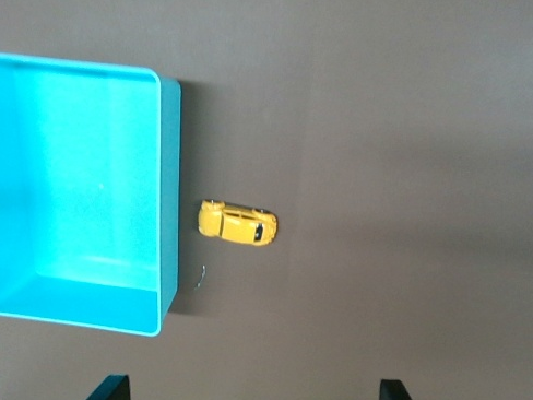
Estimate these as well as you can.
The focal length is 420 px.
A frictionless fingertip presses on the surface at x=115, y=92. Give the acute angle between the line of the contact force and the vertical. 1 degree
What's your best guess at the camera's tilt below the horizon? 74 degrees
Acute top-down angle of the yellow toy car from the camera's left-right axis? 10 degrees
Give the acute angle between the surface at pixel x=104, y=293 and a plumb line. 3 degrees
